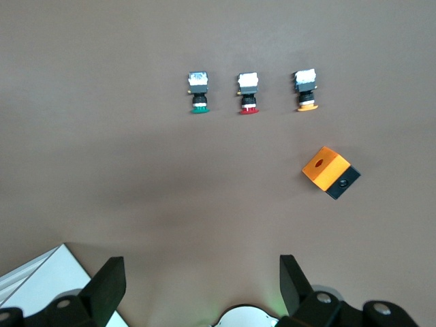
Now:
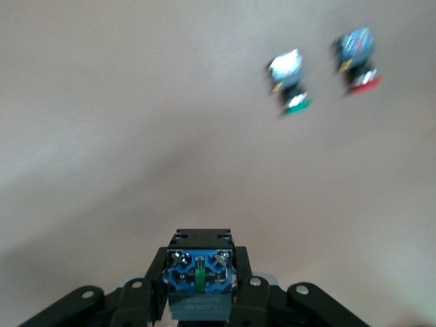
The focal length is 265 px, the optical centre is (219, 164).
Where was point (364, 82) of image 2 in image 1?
[246, 109]
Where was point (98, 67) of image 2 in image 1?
[72, 35]
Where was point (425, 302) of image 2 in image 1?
[262, 284]
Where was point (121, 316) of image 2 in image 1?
on the gripper
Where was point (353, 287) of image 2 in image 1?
[213, 257]
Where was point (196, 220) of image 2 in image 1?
[111, 167]
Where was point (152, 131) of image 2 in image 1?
[98, 92]
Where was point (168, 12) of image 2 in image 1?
[132, 16]
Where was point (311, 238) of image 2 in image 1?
[191, 209]
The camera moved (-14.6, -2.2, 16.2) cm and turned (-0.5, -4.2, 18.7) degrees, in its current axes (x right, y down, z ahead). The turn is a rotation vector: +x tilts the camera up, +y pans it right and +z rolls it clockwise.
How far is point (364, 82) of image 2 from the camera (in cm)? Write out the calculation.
In image 1: (246, 109)
Lens distortion: small
With the camera's turn undone = (246, 109) rotated by (0.5, 4.2, -18.7) degrees = (246, 97)
Disparity in x = 246 - 364 = -118 px
Pixels from centre = 246 - 219 = 27 px
Depth = (focal length * move right - pixels from centre * move ahead) / disparity = (265 * (-14.6) - 27 * 16.2) / (-118) = (-3869 - 437.4) / (-118) = -4306.4 / (-118) = 36.5 cm
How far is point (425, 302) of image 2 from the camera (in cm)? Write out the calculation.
In image 1: (262, 284)
Lens distortion: small
With the camera's turn undone = (262, 284) rotated by (0.5, 4.2, -18.7) degrees = (318, 260)
Disparity in x = 318 - 425 = -107 px
Pixels from centre = 318 - 219 = 99 px
Depth = (focal length * move right - pixels from centre * move ahead) / disparity = (265 * (-14.6) - 99 * 16.2) / (-107) = (-3869 - 1603.8) / (-107) = -5472.8 / (-107) = 51.1 cm
